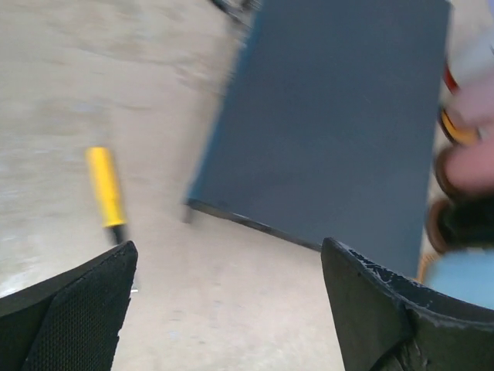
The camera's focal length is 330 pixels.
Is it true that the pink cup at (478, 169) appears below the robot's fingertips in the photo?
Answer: no
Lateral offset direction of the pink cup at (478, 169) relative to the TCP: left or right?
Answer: right
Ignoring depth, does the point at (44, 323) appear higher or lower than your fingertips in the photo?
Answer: lower
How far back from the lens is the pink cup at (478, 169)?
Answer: 0.444 m
